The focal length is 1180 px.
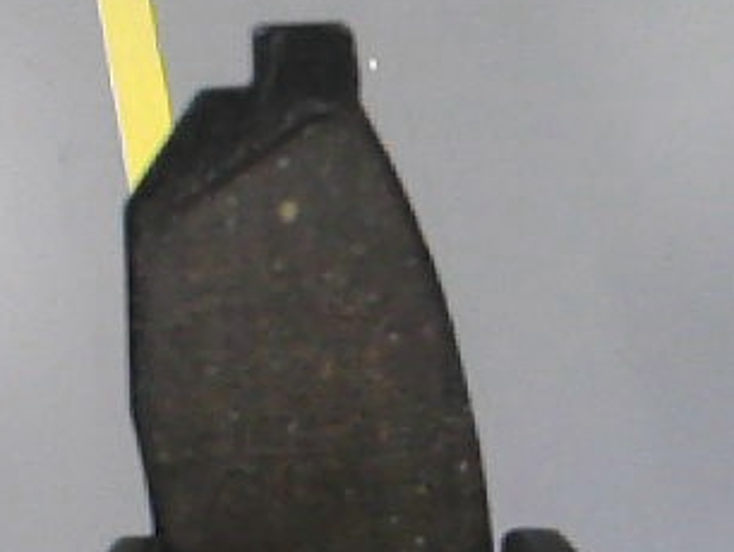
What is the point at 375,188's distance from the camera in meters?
0.116

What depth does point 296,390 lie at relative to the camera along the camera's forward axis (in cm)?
11.7

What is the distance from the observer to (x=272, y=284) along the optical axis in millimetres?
117

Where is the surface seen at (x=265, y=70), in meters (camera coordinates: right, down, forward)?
(-0.010, -0.020, 0.116)

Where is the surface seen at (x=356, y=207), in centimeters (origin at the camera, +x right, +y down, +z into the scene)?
(-0.1, -0.7, 11.6)

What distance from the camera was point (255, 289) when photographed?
117 mm

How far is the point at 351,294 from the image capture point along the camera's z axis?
0.117m

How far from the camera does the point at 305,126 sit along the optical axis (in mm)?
114

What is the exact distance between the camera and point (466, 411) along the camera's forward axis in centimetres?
11.8

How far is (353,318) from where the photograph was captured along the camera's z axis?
11.7 cm

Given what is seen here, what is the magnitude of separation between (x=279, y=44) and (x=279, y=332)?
0.094 feet

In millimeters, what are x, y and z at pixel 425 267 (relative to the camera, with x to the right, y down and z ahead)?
(6, -1, 118)

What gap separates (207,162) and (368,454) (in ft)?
0.107

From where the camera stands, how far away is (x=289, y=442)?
117 millimetres

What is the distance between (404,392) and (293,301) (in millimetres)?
14
